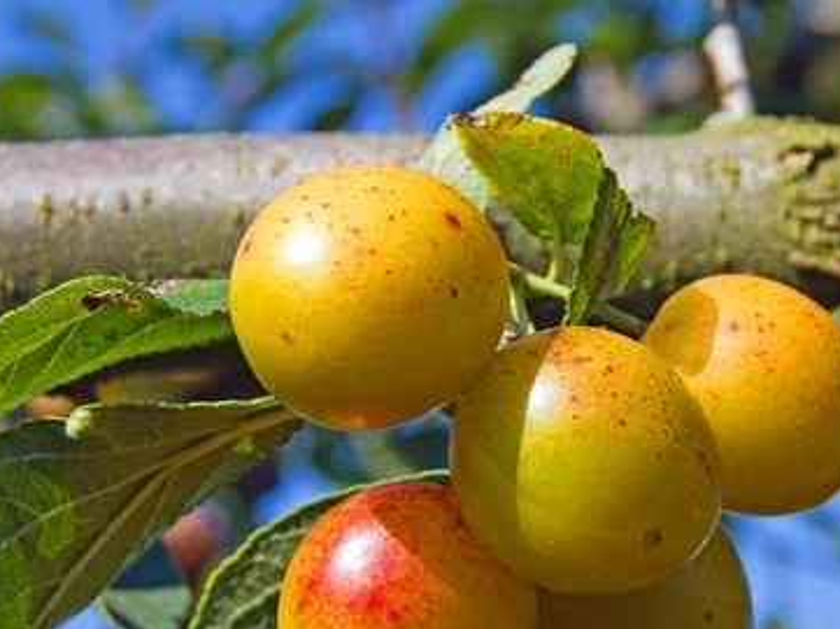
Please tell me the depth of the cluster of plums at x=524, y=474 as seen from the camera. 269 mm
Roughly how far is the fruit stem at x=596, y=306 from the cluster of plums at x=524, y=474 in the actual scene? 38 mm
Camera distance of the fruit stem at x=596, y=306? 300 mm
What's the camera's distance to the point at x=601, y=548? 269 mm
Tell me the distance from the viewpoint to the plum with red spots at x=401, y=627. 279 mm
